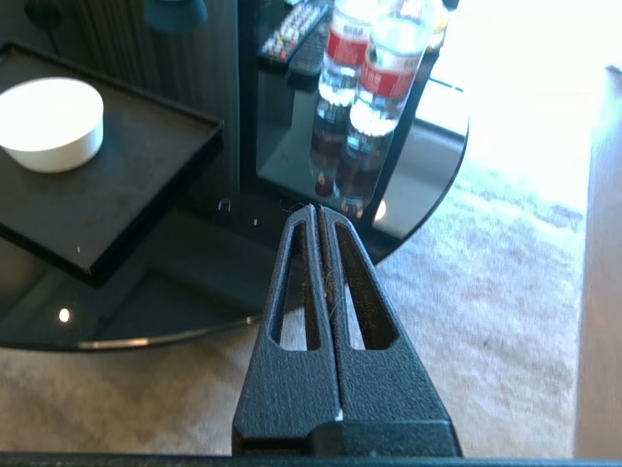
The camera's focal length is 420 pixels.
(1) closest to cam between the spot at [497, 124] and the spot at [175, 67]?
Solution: The spot at [175, 67].
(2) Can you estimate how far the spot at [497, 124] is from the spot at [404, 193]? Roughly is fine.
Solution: 1015 mm.
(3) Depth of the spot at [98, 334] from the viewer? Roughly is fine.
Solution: 346 mm.
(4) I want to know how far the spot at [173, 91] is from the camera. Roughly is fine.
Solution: 558 mm.
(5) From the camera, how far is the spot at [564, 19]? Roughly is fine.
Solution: 1796 mm.
